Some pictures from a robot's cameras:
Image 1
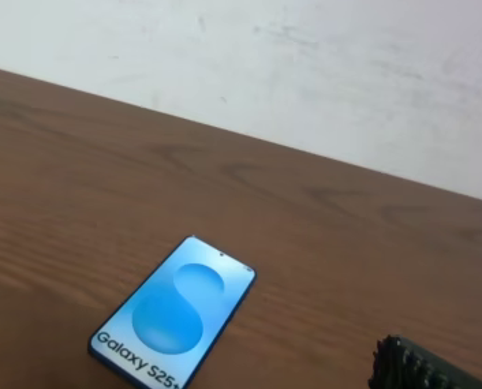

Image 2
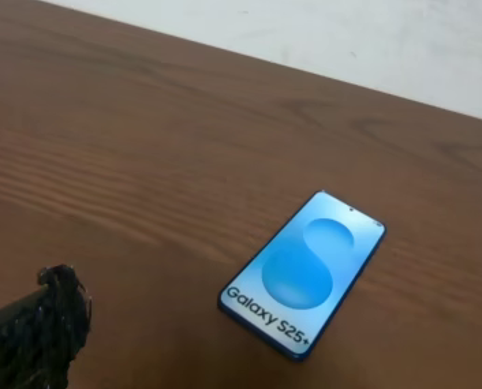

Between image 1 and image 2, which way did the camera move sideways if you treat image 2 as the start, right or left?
right
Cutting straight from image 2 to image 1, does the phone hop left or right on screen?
left
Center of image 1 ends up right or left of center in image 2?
right
